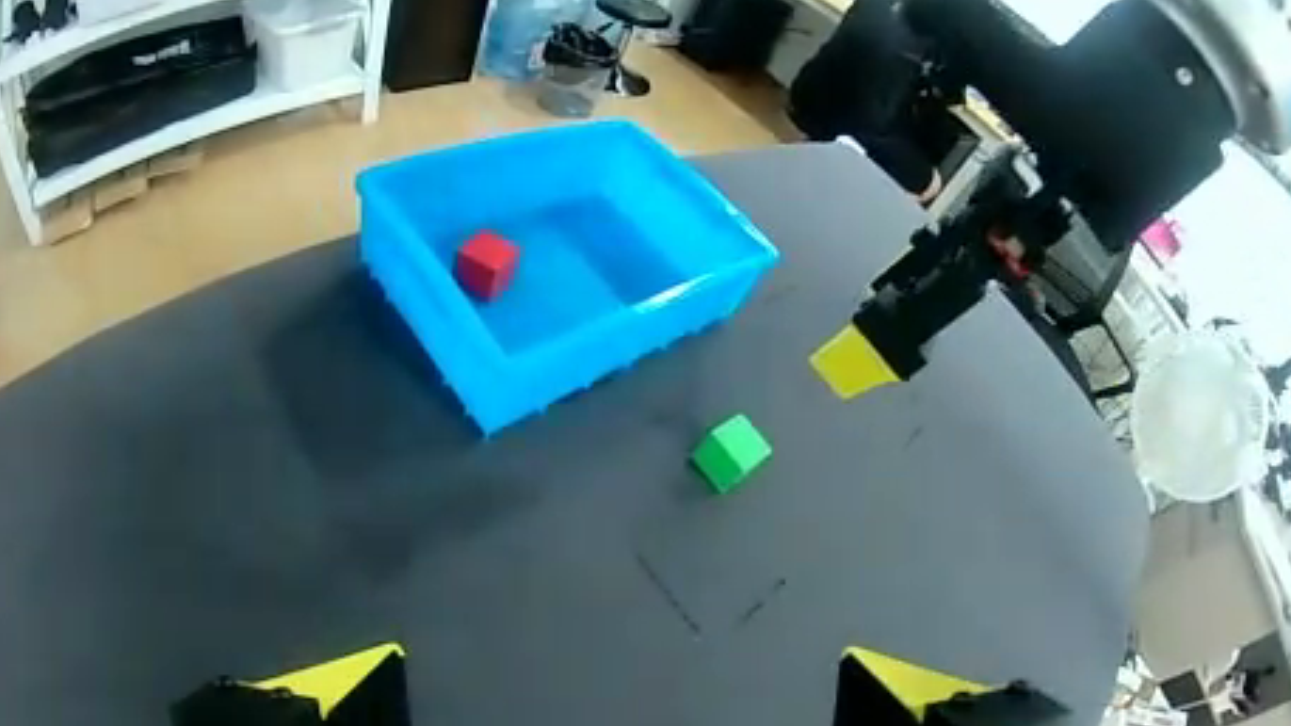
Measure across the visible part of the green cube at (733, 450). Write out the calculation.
True size ≈ 4.5 cm
Edge pixels: (699, 480), (757, 429)
Size in the image = √((757 - 699)² + (480 - 429)²) = 77 px
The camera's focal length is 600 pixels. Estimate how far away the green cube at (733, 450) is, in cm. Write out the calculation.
Distance from the camera = focal length · true size / size in the image = 600 · 4.5 / 77 = 35.1 cm
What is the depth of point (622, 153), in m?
0.427
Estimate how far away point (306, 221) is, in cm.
125.1
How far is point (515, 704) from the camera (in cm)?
25.3
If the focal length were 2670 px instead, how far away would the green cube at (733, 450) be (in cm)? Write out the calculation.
Distance from the camera = focal length · true size / size in the image = 2670 · 4.5 / 77 = 156.0 cm
